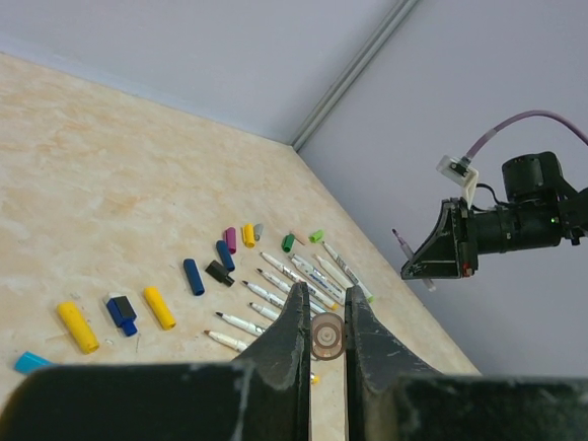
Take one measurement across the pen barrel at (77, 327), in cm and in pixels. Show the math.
Real size ≈ 4.4 cm
Endpoints: (62, 303), (93, 351)
Size in the image = √((93 - 62)² + (351 - 303)²) = 57 px
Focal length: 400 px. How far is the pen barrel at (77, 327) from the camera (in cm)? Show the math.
Depth = focal length × real size / size in the image = 400 × 4.4 / 57 = 30.9 cm
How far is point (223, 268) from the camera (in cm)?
44.2
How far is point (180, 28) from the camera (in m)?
0.618
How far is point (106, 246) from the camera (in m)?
0.369
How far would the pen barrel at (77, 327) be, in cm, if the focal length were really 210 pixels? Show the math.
Depth = focal length × real size / size in the image = 210 × 4.4 / 57 = 16.2 cm
